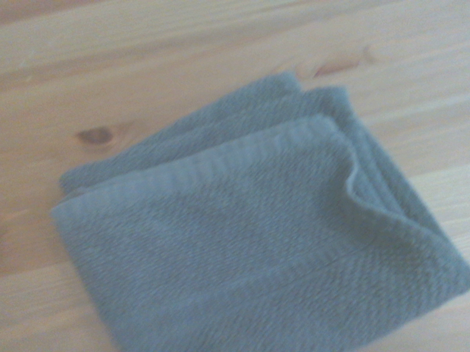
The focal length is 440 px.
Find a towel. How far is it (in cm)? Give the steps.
Position in the image: (257, 243)
Edges: (101, 314), (398, 170)
Apparent size = √((398 − 101)² + (314 − 170)²) = 330 px
Physical size ≈ 22.0 cm
Depth = focal length × physical size ÷ apparent size = 440 × 22.0 ÷ 330 = 29.3 cm
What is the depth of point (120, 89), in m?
0.329
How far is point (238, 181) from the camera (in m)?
0.300
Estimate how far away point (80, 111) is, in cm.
32.8
